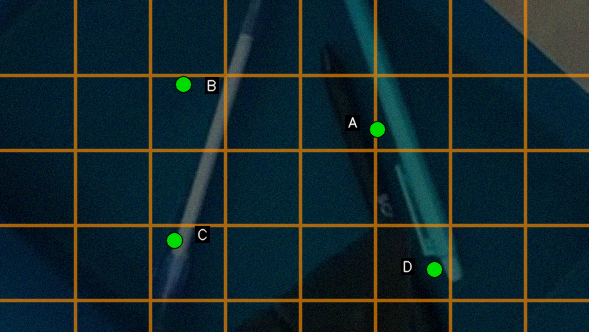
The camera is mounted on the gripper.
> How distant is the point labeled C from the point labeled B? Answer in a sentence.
The real-world distance between the point labeled B and the point labeled C is approximately 6.3 cm.
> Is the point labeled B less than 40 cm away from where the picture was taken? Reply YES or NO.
YES
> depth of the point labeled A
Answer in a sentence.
Looking through the camera, the point labeled A is about 29.7 cm away.
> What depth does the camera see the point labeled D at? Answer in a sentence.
In camera coordinates, the point labeled D has a depth of 29.4 cm.
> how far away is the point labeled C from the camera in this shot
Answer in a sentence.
In camera coordinates, the point labeled C has a depth of 31.6 cm.
